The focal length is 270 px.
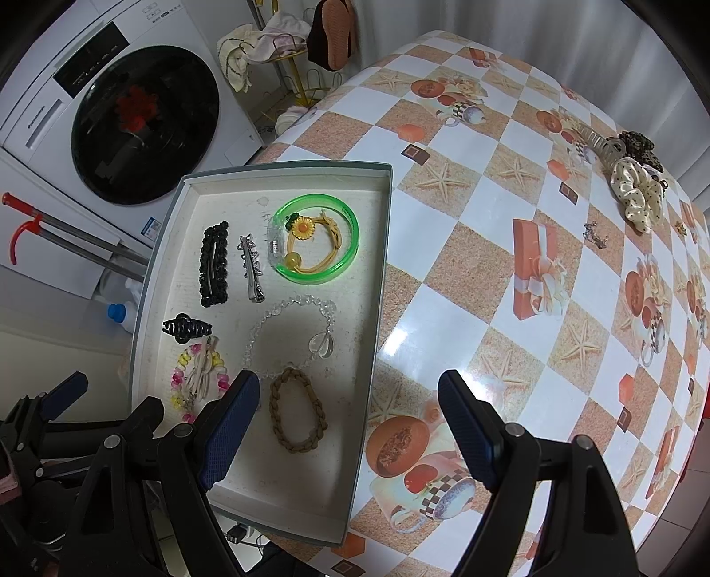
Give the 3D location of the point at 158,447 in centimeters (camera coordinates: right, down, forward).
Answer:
(-5.8, 4.5, 6.0)

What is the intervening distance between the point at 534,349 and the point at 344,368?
0.512ft

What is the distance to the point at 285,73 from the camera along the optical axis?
3.014ft

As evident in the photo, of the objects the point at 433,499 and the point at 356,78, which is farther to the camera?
the point at 356,78

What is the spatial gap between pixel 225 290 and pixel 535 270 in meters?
0.27

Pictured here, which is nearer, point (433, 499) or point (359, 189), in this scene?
point (433, 499)

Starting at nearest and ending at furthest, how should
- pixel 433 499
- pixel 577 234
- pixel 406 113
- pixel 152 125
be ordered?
pixel 433 499
pixel 577 234
pixel 406 113
pixel 152 125

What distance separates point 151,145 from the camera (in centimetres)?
54.5

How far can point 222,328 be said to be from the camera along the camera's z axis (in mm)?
213

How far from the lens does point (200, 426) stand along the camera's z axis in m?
0.07

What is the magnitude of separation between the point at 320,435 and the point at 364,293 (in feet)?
0.37

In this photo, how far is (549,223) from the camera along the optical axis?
204 mm

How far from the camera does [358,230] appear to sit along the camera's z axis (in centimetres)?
20.8

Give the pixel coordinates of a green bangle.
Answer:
[315, 237]

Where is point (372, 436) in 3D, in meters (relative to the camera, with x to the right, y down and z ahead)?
(0.019, 0.100, 0.185)

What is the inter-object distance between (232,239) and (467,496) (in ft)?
0.99

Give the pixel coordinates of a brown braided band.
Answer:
(298, 410)

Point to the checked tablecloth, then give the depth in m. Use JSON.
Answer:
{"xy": [487, 289], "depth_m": 0.199}

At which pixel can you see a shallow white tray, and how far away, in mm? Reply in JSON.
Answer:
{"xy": [310, 502], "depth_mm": 174}

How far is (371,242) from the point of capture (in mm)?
216

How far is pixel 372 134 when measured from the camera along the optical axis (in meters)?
0.25
